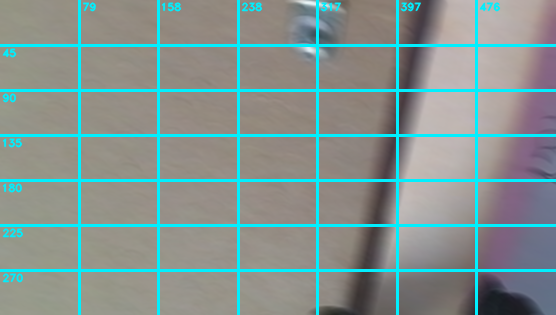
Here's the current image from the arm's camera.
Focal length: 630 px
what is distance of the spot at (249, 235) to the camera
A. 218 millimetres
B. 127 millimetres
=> B. 127 millimetres
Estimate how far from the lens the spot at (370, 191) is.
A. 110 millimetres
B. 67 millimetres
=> A. 110 millimetres
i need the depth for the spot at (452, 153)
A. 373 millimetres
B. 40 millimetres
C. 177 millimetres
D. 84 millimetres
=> D. 84 millimetres
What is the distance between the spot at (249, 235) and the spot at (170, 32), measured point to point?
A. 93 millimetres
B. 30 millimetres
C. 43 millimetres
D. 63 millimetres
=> C. 43 millimetres
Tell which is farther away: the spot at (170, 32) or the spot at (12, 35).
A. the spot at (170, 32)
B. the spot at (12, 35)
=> B. the spot at (12, 35)
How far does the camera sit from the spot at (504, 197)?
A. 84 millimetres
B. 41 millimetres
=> A. 84 millimetres
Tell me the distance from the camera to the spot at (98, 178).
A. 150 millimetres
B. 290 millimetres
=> A. 150 millimetres
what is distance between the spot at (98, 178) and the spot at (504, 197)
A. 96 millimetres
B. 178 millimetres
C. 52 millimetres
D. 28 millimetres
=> A. 96 millimetres
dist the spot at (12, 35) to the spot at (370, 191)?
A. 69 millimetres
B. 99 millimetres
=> B. 99 millimetres
